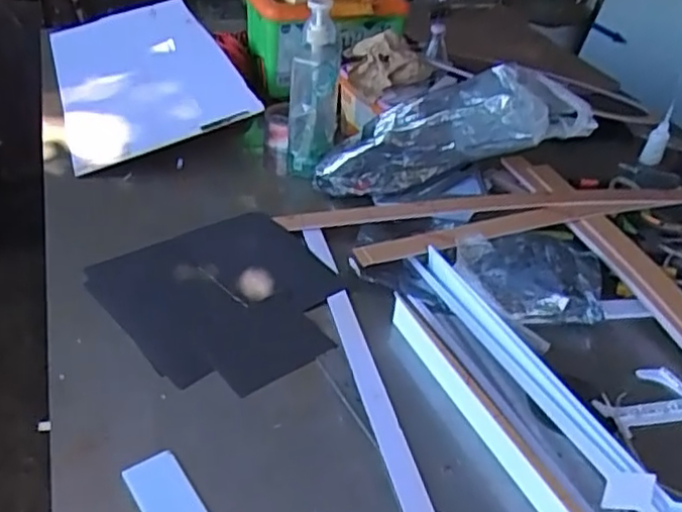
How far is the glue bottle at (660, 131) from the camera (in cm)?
122.7
